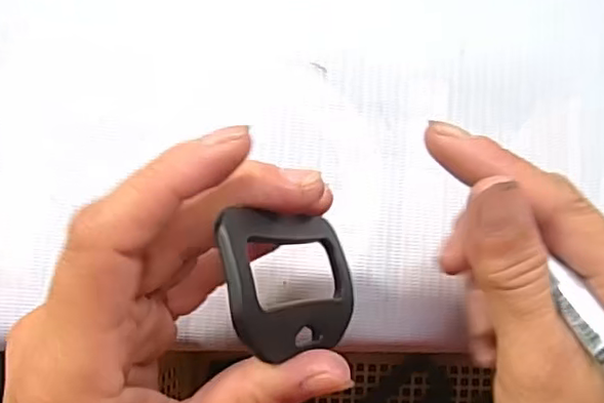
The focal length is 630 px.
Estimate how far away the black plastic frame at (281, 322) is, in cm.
18.0
